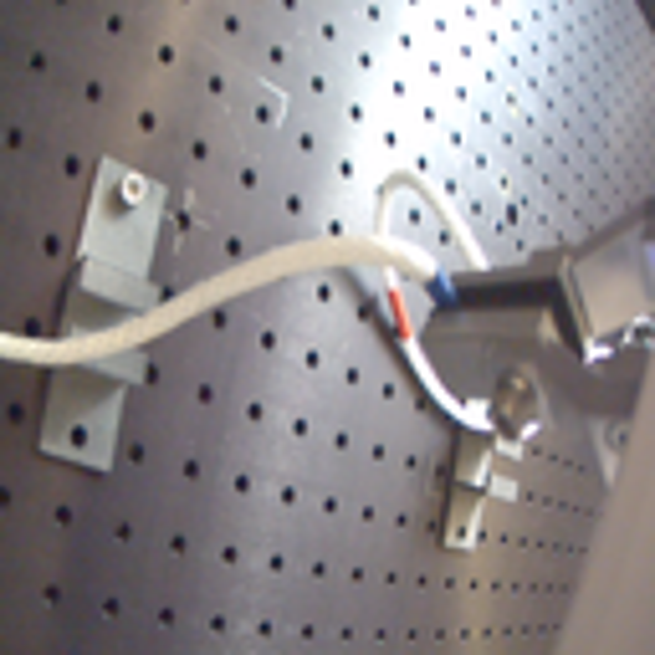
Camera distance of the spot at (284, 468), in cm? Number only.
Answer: 23.8
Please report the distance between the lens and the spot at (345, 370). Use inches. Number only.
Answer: 10.2
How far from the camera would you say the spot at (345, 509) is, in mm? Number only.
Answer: 258
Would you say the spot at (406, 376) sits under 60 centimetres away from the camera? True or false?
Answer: true
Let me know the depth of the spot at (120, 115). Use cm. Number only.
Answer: 19.5
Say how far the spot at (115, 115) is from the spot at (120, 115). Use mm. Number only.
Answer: 2
